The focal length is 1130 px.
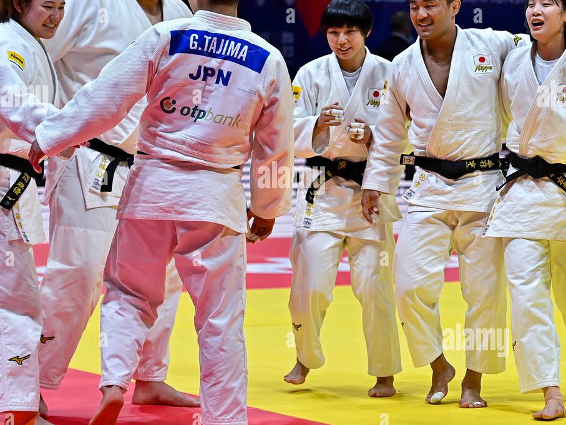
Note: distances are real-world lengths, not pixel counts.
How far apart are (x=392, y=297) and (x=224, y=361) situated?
60.7 inches

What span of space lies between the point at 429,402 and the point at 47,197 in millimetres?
1861

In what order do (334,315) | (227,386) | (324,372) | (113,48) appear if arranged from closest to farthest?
(227,386), (113,48), (324,372), (334,315)

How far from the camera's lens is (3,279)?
4173 mm

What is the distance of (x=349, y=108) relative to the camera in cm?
543

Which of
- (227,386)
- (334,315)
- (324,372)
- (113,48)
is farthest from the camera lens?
(334,315)

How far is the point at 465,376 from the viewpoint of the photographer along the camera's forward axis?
5.04m

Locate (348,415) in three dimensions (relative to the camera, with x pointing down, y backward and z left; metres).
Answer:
(0.84, -4.66, -0.27)

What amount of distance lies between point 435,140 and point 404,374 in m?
1.29

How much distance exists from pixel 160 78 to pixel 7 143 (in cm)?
69

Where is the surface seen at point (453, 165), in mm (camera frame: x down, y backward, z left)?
(-209, -4986, -758)

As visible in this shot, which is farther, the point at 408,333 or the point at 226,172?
the point at 408,333

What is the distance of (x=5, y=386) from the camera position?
13.5 ft

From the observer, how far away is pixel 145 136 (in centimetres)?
407

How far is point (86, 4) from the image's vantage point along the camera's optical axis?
15.5ft

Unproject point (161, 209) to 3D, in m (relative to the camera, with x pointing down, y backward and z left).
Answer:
(-0.01, -3.98, 0.43)

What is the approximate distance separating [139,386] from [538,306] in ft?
5.73

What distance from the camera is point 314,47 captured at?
1119 centimetres

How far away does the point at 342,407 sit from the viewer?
191 inches

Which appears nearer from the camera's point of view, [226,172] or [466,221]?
[226,172]

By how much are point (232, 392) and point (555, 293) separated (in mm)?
1797

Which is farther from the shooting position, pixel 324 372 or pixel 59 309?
pixel 324 372

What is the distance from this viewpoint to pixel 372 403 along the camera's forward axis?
16.2 ft
